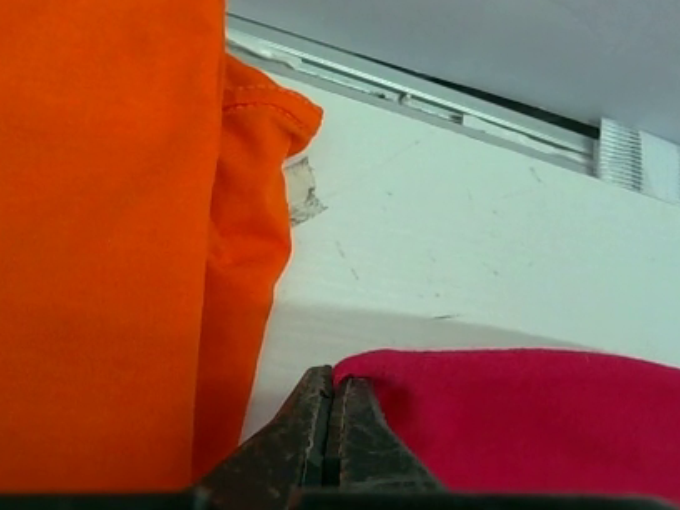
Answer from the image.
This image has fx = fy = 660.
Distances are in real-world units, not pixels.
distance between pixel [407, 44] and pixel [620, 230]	12.3cm
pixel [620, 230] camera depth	28.1cm
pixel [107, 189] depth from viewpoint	17.4cm
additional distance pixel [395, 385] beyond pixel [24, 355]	4.6cm
